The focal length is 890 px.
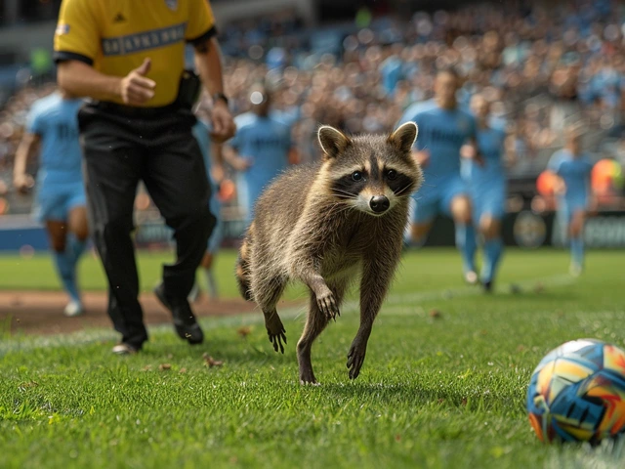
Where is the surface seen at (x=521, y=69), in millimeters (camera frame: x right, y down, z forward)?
(6631, -5209, 28188)

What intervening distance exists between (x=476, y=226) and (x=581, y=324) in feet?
19.0

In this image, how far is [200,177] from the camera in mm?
6027

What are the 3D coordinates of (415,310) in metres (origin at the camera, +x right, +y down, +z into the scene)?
(1.09, 0.80, 9.45)

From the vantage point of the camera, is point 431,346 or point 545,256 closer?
point 431,346

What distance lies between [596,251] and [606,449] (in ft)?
69.3

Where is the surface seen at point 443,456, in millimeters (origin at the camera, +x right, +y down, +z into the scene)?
(423, 715, 2867)

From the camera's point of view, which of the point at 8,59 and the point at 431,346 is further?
the point at 8,59

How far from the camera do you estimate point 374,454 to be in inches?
116

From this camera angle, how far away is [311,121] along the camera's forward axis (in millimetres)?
27672

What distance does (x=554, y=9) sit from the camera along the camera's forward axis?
3412 centimetres

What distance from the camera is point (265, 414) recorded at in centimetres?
360

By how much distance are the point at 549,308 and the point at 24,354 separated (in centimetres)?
553

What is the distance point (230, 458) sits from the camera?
2.87 metres

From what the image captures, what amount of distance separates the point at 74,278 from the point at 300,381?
6157 mm

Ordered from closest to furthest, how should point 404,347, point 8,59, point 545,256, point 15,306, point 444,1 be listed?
point 404,347, point 15,306, point 545,256, point 444,1, point 8,59

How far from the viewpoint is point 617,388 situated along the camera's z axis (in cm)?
314

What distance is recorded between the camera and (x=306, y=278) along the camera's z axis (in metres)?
4.45

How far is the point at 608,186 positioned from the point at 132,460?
21.8m

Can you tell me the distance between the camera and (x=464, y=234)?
12297mm

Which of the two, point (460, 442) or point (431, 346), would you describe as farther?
point (431, 346)

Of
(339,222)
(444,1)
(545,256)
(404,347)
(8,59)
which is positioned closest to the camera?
(339,222)

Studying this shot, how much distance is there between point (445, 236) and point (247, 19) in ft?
89.8
